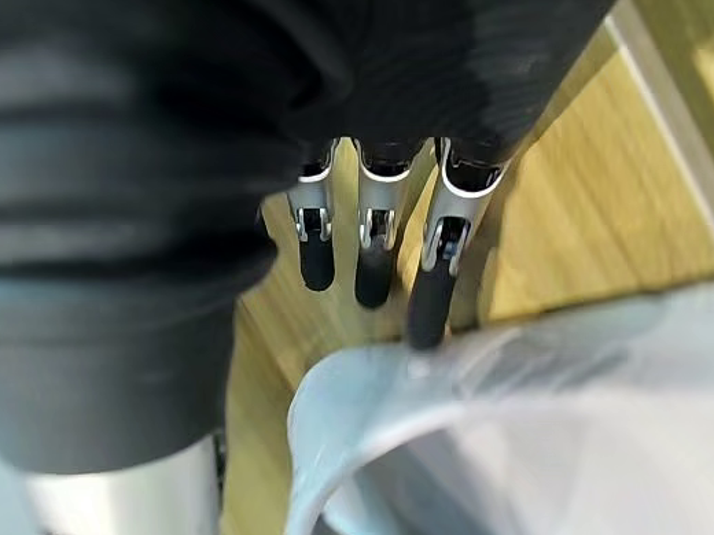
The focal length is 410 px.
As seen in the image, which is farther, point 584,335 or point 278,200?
point 278,200

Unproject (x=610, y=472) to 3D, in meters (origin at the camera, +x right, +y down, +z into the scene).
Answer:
(0.065, 0.053, 0.102)

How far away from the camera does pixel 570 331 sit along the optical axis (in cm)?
12.8

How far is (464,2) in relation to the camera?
0.162ft

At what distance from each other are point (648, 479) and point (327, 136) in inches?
4.35

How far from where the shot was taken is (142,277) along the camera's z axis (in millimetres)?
43

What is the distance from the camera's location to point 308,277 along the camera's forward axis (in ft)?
0.495

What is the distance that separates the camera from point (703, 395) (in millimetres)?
88

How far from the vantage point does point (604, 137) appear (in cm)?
12.5

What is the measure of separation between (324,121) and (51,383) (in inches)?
1.97

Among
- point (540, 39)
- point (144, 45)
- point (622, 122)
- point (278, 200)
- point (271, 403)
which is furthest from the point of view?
point (271, 403)

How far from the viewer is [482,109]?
71mm

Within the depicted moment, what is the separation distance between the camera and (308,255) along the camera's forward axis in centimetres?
14.4

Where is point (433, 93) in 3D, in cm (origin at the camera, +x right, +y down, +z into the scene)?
(1.1, -2.6, 6.5)

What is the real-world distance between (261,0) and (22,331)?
4.0cm

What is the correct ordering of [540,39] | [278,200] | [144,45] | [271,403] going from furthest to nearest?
[271,403], [278,200], [540,39], [144,45]

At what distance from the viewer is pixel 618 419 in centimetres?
9.5

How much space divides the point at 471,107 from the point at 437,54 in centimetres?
1.5

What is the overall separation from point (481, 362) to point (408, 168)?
62 mm

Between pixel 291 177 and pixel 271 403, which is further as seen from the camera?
pixel 271 403

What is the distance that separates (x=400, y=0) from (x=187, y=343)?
0.152 ft

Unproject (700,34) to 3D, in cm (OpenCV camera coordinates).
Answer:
(9.7, -6.5, 12.2)

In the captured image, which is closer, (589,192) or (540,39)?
(540,39)
